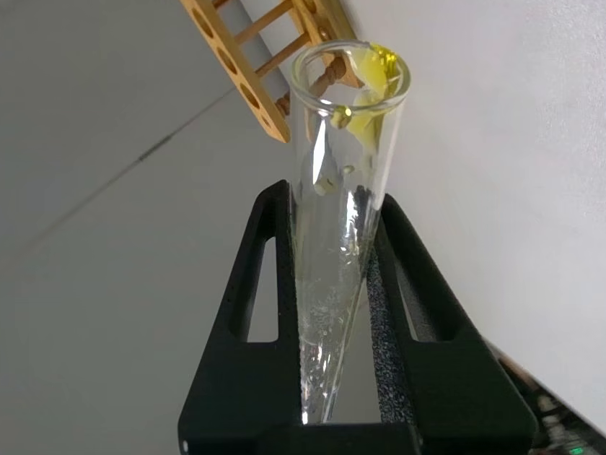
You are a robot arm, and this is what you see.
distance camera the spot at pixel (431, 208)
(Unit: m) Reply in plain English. The spot at pixel (431, 208) is at a depth of 0.450 metres.
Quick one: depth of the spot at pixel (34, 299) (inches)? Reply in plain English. The range from the camera to the spot at pixel (34, 299) is 21.5 inches.
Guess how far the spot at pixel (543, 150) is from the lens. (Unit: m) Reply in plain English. The distance from the camera to the spot at pixel (543, 150) is 0.249 metres.
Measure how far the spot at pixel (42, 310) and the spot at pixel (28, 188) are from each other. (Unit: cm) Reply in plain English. Straight-line distance, the spot at pixel (42, 310) to the spot at pixel (28, 188): 15.8 centimetres.
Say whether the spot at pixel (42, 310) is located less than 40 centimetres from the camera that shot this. no
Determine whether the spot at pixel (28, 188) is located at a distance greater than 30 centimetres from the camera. yes
